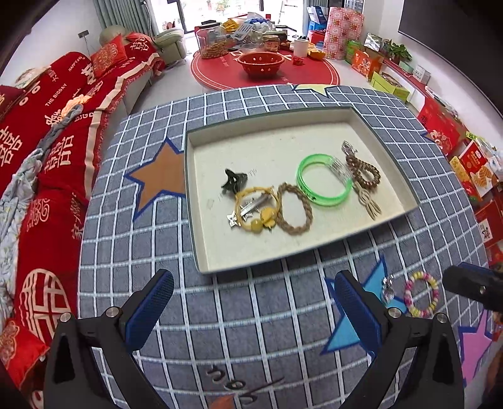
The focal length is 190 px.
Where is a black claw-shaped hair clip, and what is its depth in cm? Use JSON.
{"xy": [236, 181], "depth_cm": 23.1}
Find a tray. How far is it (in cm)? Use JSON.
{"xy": [266, 147], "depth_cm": 27.5}
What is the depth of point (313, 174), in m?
0.25
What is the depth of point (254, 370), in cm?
15.6
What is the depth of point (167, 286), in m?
0.10
